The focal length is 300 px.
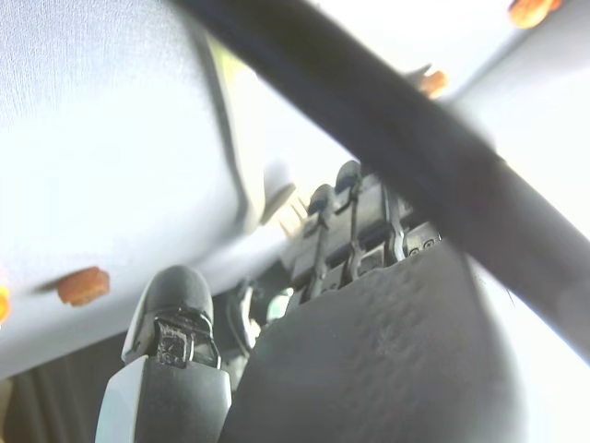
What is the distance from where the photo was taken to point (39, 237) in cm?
22.7

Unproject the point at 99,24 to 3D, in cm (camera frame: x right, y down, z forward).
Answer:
(-9.1, -8.7, 12.3)

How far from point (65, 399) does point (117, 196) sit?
605mm

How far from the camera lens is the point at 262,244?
0.597 m

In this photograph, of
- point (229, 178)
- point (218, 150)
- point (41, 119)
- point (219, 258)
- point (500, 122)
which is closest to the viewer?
point (41, 119)

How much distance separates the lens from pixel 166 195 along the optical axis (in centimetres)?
26.7

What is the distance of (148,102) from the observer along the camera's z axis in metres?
0.172

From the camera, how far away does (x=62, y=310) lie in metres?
0.375

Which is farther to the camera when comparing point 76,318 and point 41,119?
point 76,318

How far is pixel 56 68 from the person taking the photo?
13.0 cm

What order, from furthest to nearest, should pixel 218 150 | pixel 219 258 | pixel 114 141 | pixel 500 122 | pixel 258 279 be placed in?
1. pixel 258 279
2. pixel 219 258
3. pixel 500 122
4. pixel 218 150
5. pixel 114 141

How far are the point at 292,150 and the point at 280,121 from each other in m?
0.062

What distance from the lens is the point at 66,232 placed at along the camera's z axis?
23.9 cm

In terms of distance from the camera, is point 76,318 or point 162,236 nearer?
point 162,236

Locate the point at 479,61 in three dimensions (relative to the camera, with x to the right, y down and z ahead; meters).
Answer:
(0.195, -0.197, 0.346)

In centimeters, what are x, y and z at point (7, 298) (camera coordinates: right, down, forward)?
(-29.5, 6.7, 28.1)

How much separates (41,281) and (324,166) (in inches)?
13.09

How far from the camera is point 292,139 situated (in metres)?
0.294

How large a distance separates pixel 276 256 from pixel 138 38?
67.3 cm

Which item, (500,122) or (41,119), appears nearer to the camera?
(41,119)

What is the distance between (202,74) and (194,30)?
2.8cm

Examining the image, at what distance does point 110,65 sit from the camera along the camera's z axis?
14.1 centimetres

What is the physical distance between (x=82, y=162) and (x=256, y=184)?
15.1 centimetres
